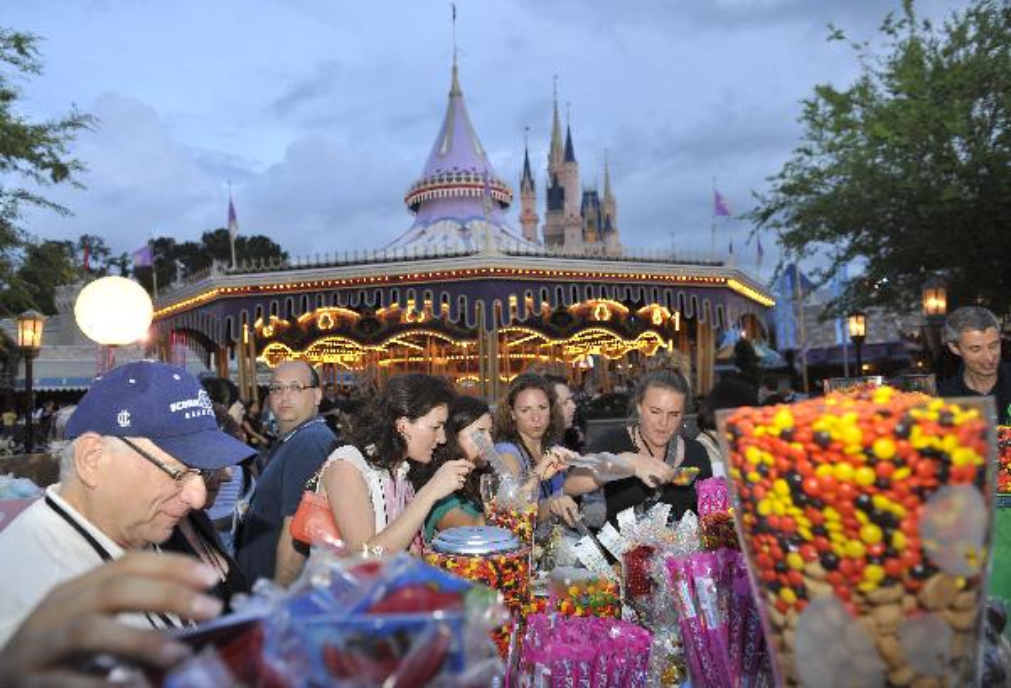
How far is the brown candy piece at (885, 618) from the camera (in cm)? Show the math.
Edges: (870, 616), (904, 616)
Real size ≈ 4.7 cm
Size in pixels = 904 − 870 = 34 px
Focal length ≈ 770 px
Depth = focal length × real size ÷ size in pixels = 770 × 4.7 ÷ 34 = 106.4 cm
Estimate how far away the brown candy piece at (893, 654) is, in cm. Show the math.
Edges: (884, 635), (897, 669)
Real size ≈ 5.1 cm
Size in pixels = √((897 − 884)² + (669 − 635)²) = 36 px
Depth = focal length × real size ÷ size in pixels = 770 × 5.1 ÷ 36 = 109.1 cm
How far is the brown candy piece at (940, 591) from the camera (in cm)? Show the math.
Edges: (919, 591), (958, 591)
Real size ≈ 5.5 cm
Size in pixels = 958 − 919 = 39 px
Depth = focal length × real size ÷ size in pixels = 770 × 5.5 ÷ 39 = 108.6 cm
